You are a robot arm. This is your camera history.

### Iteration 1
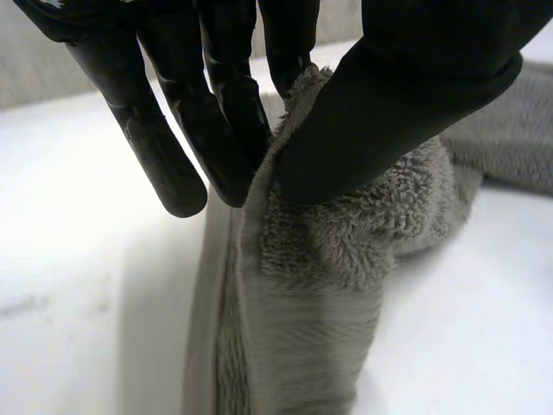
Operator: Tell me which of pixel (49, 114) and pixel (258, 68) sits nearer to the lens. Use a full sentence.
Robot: From the camera's viewpoint, the closer of pixel (49, 114) and pixel (258, 68) is pixel (49, 114).
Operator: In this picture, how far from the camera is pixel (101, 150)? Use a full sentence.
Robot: Looking through the camera, pixel (101, 150) is about 14.6 inches away.
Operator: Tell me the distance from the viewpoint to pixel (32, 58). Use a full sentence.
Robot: Pixel (32, 58) appears at a camera distance of 23.2 inches.
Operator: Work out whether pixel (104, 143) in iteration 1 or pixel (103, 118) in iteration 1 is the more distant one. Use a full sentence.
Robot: Of pixel (104, 143) in iteration 1 and pixel (103, 118) in iteration 1, the more remote from the camera is pixel (103, 118) in iteration 1.
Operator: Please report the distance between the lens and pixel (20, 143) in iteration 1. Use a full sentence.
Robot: From the lens, pixel (20, 143) in iteration 1 is about 17.1 inches away.

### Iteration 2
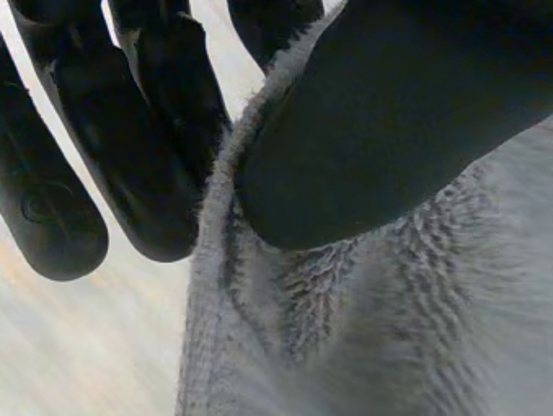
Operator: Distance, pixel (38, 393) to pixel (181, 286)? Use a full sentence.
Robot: A string stretched from pixel (38, 393) to pixel (181, 286) would measure 6.1 inches.
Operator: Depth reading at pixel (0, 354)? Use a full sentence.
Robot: The distance from the camera to pixel (0, 354) is 20.8 inches.
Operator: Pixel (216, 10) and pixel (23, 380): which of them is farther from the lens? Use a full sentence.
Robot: Comparing pixel (216, 10) with pixel (23, 380), the object at greater depth is pixel (216, 10).
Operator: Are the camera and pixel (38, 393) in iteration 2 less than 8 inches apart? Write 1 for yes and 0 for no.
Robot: 0
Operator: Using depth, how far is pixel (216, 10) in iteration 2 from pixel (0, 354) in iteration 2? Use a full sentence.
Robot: The estimated distance from pixel (0, 354) in iteration 2 to pixel (216, 10) in iteration 2 is 14.5 inches.
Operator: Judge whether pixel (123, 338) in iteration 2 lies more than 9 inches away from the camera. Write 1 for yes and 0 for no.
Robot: 1
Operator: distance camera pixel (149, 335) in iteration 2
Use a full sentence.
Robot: The depth at pixel (149, 335) in iteration 2 is 21.9 inches.
